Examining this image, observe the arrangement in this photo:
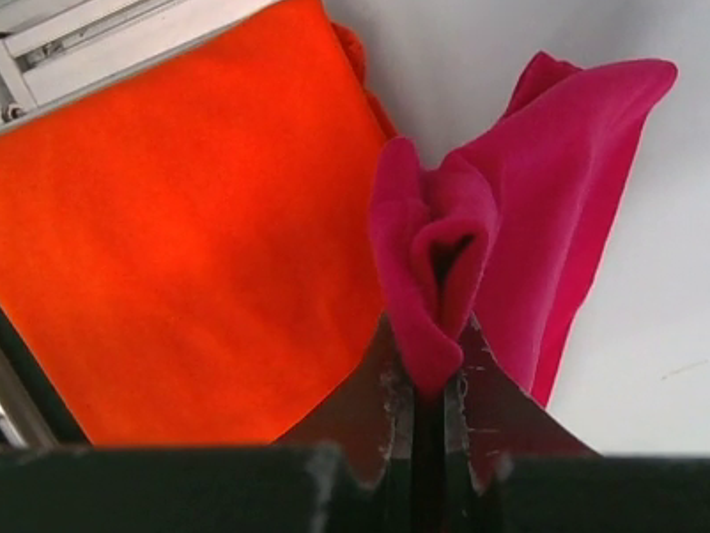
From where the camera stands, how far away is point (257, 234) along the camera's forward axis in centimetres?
33.1

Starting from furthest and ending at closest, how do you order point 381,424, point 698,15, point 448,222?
point 698,15 > point 448,222 > point 381,424

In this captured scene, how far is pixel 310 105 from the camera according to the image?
1.002 ft

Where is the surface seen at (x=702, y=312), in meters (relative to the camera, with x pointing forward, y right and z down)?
(0.335, 0.177, 0.024)

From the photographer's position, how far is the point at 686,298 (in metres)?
0.334

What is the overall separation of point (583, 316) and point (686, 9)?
0.155 m

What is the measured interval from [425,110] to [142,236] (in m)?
0.146

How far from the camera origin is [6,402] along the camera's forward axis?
16.32 inches

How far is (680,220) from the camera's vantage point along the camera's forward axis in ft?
1.060

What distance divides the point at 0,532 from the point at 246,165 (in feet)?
0.958

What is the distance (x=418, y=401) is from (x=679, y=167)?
27.2cm

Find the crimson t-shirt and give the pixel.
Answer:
[562, 213]

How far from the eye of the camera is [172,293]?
34.8 centimetres

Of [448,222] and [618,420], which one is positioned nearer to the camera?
[448,222]

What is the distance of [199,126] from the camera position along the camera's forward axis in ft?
1.039

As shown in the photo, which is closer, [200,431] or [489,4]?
[489,4]

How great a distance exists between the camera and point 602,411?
0.359m

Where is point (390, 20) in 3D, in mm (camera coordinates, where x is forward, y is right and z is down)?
(318, 17, -114)
